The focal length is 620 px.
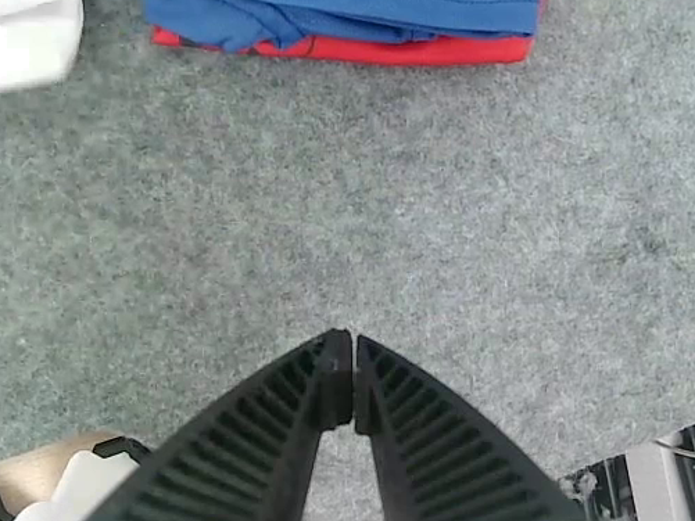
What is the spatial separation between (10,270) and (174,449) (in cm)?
18.6

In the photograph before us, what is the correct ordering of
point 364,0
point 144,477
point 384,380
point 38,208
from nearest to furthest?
point 144,477
point 384,380
point 364,0
point 38,208

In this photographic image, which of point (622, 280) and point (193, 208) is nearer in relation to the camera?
point (193, 208)

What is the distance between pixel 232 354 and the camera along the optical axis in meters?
0.268

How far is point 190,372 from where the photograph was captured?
265mm

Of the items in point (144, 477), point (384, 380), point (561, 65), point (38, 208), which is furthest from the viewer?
point (561, 65)

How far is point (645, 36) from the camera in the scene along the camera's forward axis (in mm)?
288

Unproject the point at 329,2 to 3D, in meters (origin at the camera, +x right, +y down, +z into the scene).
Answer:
(-0.006, -0.091, 0.220)

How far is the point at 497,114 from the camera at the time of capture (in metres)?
0.278

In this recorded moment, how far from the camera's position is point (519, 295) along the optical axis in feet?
0.956

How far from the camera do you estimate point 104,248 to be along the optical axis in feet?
0.829

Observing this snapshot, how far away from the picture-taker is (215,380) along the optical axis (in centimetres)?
26.8

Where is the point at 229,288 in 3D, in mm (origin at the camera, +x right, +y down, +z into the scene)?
(-49, 12, 264)

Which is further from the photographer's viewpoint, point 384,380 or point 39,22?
point 39,22

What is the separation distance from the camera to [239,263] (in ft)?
0.865

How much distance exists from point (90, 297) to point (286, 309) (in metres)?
0.076

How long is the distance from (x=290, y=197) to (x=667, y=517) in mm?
1086

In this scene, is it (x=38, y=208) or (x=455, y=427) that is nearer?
(x=455, y=427)

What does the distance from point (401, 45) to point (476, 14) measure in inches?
1.39

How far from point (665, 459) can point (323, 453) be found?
989mm

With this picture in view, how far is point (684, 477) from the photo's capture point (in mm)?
1044

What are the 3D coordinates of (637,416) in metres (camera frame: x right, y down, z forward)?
(0.148, 0.080, 0.312)

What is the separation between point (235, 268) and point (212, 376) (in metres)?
0.046
